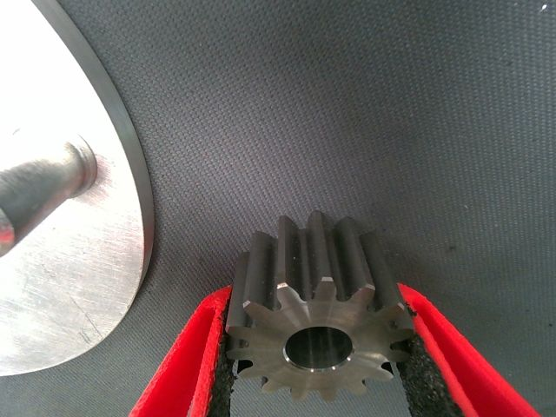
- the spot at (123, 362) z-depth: 0.120 m
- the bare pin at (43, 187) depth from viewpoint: 0.057 m
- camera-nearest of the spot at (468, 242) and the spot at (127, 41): the spot at (127, 41)
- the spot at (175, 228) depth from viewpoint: 0.089 m
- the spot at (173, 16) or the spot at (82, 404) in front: the spot at (173, 16)
